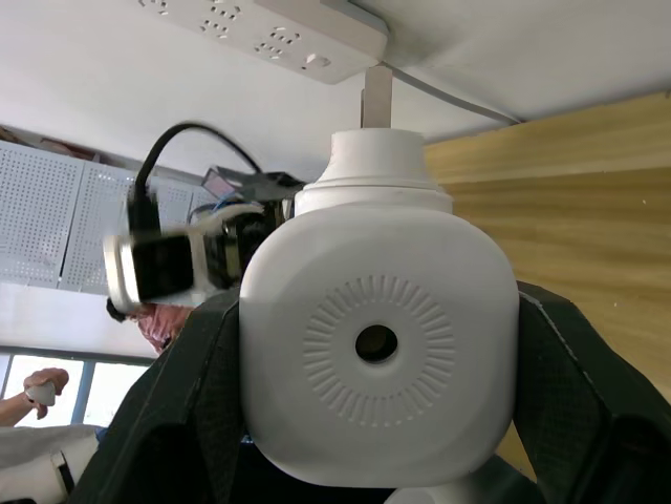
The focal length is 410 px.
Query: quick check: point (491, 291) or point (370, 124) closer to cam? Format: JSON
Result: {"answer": "point (491, 291)"}
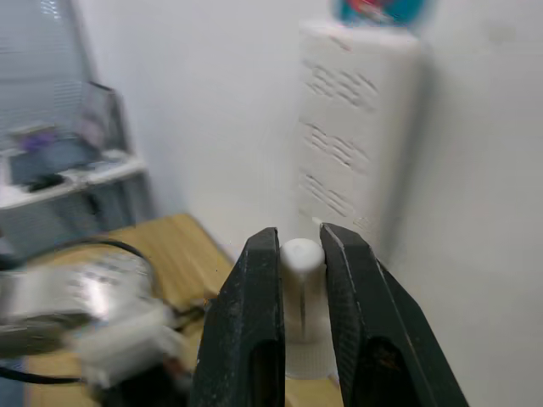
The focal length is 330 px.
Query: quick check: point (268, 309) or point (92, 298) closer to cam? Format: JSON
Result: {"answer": "point (268, 309)"}
